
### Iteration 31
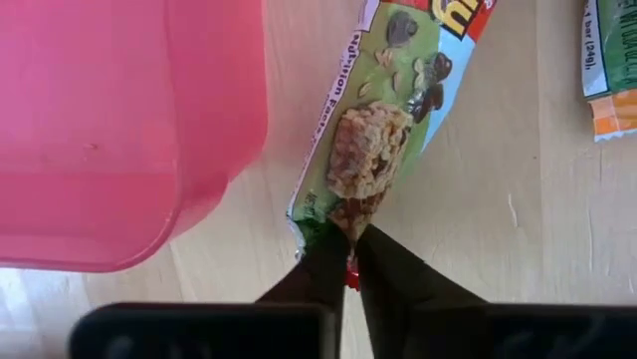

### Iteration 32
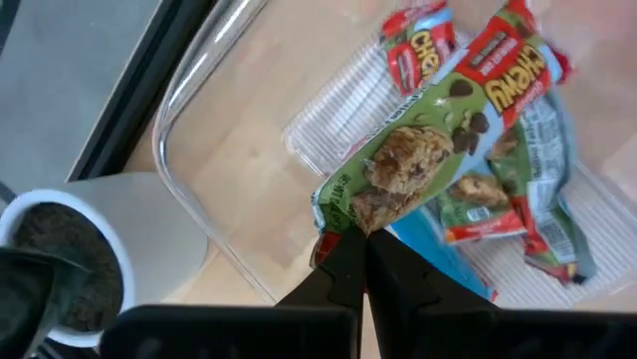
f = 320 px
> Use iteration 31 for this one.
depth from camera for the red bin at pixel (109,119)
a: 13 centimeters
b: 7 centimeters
a
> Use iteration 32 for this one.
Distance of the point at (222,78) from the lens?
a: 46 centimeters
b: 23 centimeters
b
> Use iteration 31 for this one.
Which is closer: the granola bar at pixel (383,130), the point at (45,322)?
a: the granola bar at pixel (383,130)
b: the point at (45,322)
a
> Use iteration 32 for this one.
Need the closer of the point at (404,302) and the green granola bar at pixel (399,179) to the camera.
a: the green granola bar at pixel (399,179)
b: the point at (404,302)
b
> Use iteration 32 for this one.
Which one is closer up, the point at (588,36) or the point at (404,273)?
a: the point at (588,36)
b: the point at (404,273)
b
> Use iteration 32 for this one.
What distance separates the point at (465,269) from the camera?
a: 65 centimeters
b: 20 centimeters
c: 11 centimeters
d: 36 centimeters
b
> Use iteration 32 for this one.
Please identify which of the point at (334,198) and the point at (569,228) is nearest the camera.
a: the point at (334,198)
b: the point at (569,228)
a
